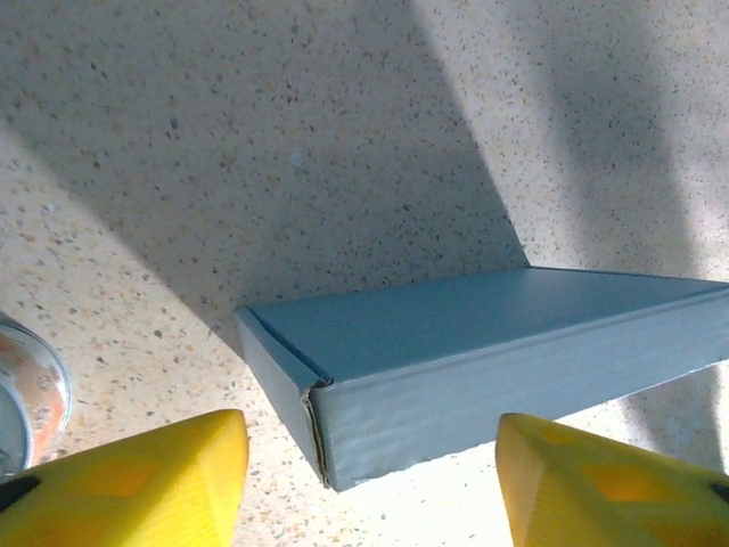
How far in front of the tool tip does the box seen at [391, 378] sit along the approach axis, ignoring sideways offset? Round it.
3 cm

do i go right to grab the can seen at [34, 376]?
No

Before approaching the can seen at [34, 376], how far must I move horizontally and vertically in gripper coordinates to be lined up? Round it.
13 cm to the left / 4 cm down

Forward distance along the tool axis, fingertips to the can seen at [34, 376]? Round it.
6 cm

